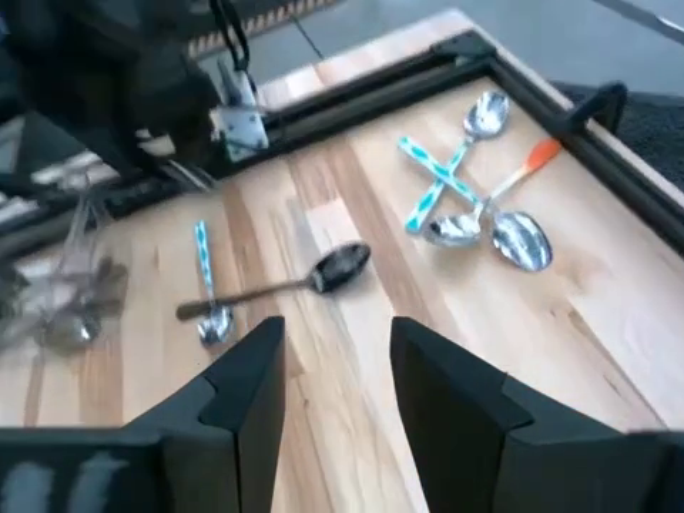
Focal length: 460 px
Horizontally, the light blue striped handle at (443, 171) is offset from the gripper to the right.
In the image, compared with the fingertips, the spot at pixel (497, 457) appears lower.
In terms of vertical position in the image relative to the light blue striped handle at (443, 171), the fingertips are further down.
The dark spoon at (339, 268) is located 31.7 cm from the end effector's fingertips.
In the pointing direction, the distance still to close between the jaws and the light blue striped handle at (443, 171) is 37.8 cm.
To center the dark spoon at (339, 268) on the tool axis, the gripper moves 2.7 cm to the right and 10.1 cm down.
